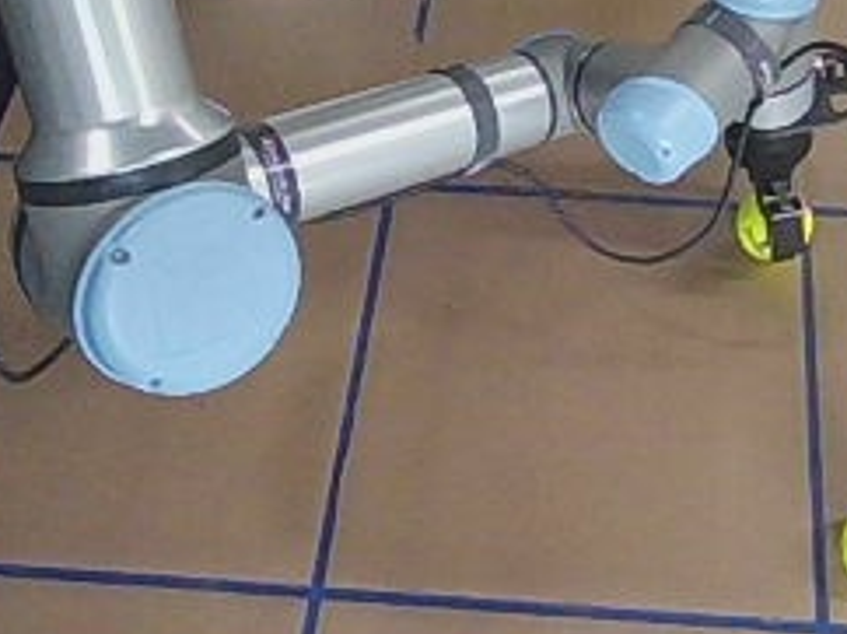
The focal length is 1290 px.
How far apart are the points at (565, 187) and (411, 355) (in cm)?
23.1
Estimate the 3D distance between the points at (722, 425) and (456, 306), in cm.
26.1
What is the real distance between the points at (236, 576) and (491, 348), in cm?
28.6
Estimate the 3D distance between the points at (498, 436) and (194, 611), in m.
0.28
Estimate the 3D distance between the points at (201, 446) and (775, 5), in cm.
59.7
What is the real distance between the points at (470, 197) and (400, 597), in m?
0.39
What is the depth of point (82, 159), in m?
0.64
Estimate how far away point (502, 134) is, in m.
0.95
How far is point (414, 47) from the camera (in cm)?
135.2
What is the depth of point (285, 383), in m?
1.13
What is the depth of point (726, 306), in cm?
117.4
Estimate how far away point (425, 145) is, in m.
0.91
